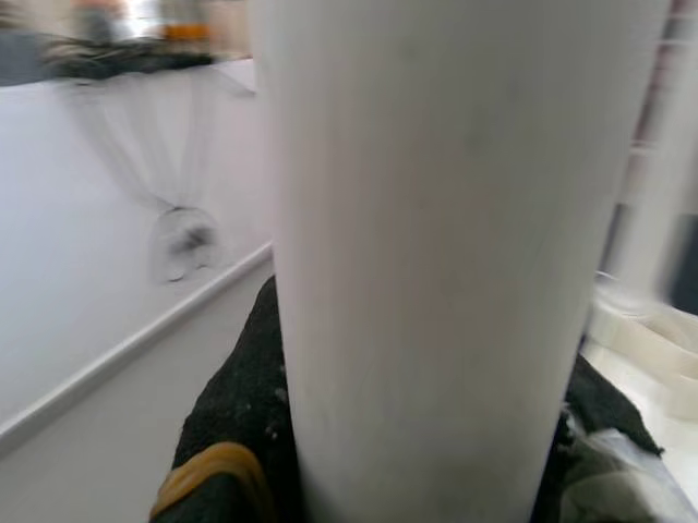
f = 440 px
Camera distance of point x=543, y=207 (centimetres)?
4.9
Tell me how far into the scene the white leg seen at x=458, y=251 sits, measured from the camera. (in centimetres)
5.1
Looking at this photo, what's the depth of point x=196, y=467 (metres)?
0.061
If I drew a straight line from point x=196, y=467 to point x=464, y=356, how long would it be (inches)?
1.6
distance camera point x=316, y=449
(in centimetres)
6.2
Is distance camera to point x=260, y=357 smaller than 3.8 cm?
No.
